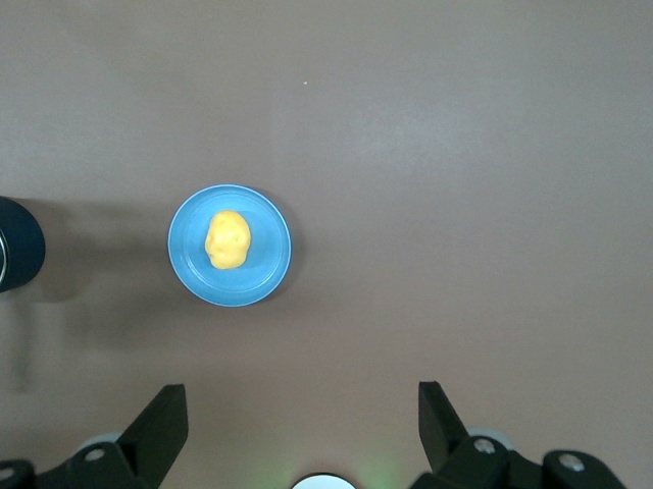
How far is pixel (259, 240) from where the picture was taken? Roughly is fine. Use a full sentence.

In this image, the depth of pixel (259, 240) is roughly 64 cm.

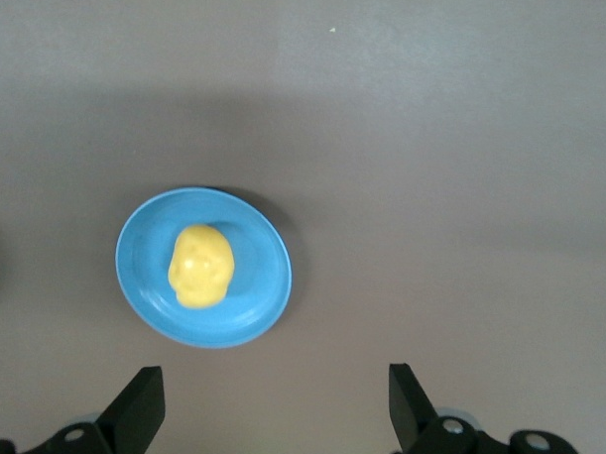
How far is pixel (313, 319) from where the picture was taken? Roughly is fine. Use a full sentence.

In this image, the depth of pixel (313, 319) is roughly 47 cm.

